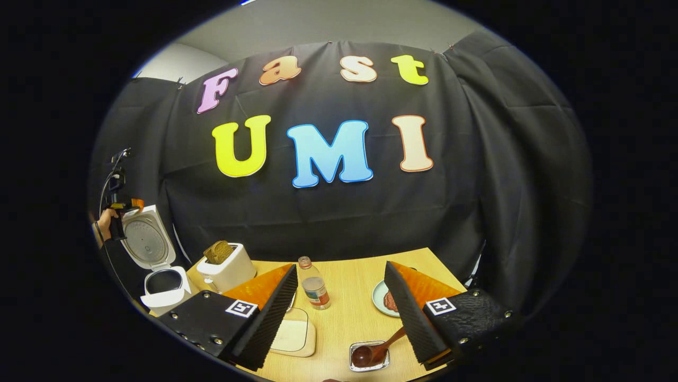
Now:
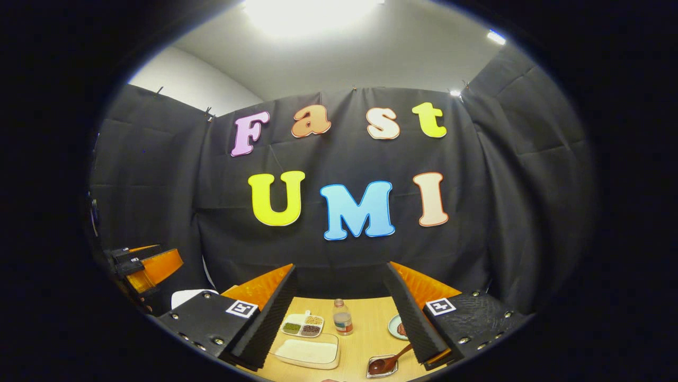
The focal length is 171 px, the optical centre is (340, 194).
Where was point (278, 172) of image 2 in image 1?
[242, 119]
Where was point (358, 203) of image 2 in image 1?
[330, 144]
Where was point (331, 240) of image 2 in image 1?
[300, 187]
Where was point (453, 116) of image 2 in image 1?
[436, 69]
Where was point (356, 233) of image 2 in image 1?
[328, 178]
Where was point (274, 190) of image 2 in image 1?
[238, 138]
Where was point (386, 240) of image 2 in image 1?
[363, 186]
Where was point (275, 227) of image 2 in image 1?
[240, 179]
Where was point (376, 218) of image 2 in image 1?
[351, 160]
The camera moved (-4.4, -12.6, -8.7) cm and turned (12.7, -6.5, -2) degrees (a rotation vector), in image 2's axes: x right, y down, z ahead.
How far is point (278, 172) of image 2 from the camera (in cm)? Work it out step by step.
Same point in image 1: (242, 119)
Lens distortion: too large to triangulate
Depth ≈ 86.6 cm
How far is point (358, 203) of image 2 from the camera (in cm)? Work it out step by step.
Same point in image 1: (330, 144)
Lens distortion: too large to triangulate
Depth ≈ 82.2 cm
